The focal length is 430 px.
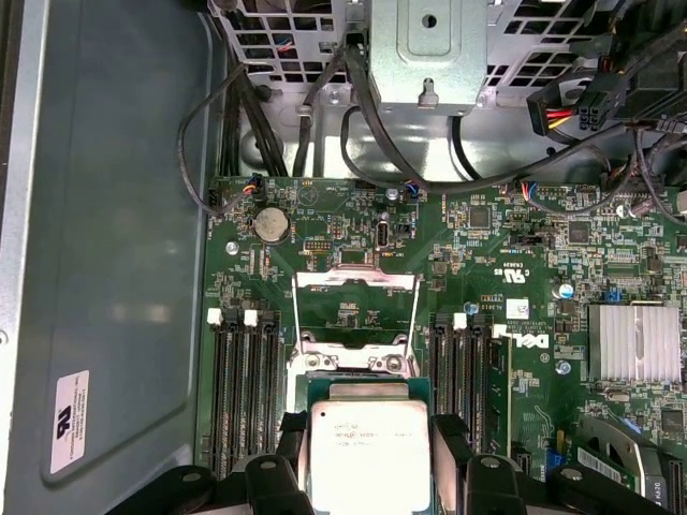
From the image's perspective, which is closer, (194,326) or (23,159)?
(23,159)

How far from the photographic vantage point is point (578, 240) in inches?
9.73

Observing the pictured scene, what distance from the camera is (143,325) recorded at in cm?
18.8

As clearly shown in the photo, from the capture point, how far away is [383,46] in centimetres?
17.6

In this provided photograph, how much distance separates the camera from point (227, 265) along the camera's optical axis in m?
0.254

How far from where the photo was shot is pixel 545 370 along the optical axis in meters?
0.243

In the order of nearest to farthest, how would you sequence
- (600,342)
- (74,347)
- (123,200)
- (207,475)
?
(207,475), (74,347), (123,200), (600,342)

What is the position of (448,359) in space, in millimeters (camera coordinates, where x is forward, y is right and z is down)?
(242, 60, 55)

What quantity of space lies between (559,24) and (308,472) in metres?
0.227

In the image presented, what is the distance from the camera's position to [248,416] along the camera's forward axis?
0.798 feet

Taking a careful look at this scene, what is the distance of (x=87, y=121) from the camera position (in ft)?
0.455

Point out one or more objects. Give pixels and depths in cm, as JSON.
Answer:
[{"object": "cpu cover", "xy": [354, 279], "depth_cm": 25.0}, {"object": "finned heat sink", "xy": [633, 343], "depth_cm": 23.2}]

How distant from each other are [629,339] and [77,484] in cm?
26.8

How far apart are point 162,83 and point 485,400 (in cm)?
23.5

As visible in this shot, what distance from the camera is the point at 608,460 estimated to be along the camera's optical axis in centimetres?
18.8

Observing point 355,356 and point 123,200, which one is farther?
point 355,356

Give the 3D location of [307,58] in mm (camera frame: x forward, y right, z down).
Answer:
(239, -20, -116)

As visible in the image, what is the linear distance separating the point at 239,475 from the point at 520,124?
0.255 m
